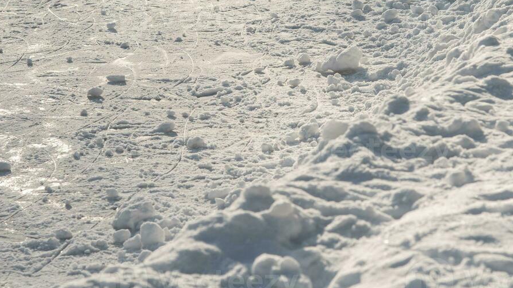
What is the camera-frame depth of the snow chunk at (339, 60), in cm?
497.7
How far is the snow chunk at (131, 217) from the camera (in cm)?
375.2
